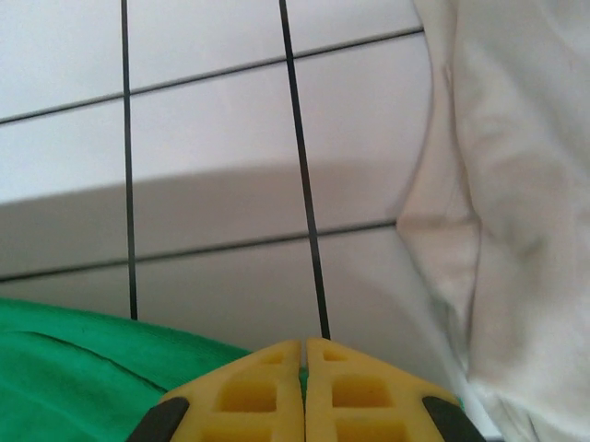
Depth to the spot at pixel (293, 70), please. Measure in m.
The spot at pixel (293, 70) sits about 0.199 meters away.
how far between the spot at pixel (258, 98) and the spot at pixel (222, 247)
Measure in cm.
About 8.4 centimeters, straight-line.
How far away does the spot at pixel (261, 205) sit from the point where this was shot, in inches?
The depth is 7.4 inches.
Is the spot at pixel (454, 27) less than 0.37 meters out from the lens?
yes
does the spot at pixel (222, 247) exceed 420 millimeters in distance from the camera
no
